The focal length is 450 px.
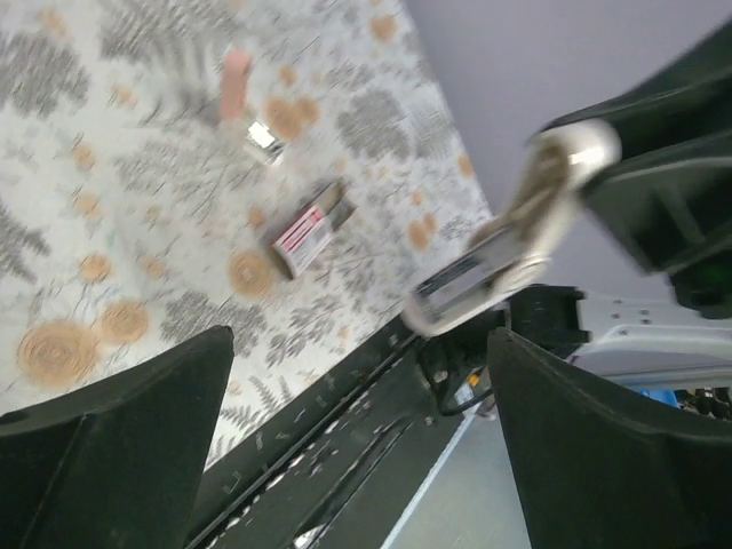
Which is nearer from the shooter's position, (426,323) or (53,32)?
(426,323)

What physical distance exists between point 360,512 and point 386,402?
0.343 feet

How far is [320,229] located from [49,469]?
13.98 inches

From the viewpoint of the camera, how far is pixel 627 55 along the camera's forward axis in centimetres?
61.8

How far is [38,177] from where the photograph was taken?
27.1 centimetres

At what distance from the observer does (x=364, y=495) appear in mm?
396

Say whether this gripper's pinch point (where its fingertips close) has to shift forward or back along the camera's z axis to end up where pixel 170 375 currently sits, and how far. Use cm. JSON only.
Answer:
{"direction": "back", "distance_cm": 4.4}

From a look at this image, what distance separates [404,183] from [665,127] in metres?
0.403

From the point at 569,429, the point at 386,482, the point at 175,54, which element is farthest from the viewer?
the point at 386,482

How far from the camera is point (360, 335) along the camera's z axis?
0.448 m

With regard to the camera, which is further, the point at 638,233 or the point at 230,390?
the point at 230,390

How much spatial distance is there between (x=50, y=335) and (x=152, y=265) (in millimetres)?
76

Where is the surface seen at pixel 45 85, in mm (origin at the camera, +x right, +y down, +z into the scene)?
(-211, -127, 286)

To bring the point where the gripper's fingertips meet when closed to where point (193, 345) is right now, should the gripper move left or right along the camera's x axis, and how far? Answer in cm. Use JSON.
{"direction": "left", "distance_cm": 4.5}

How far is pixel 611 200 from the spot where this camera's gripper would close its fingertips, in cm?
9.8

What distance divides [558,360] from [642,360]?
76.1cm

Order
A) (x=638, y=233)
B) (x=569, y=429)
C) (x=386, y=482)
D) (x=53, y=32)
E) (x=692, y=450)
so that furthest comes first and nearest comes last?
(x=386, y=482) > (x=53, y=32) > (x=638, y=233) > (x=569, y=429) > (x=692, y=450)

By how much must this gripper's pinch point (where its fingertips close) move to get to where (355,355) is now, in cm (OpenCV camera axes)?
(-1.0, 5.5, 29.0)

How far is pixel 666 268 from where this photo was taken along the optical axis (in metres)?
0.194

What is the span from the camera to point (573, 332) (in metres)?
0.460

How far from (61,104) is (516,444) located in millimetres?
338

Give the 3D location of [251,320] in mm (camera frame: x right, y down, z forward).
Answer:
(-95, 33, 359)

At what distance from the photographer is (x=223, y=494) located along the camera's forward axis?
1.018 ft

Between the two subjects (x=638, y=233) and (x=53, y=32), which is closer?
(x=638, y=233)

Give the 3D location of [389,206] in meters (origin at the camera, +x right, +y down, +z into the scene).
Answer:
(0.025, -0.089, 0.537)

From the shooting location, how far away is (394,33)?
64.8 centimetres

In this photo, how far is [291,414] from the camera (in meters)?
0.367
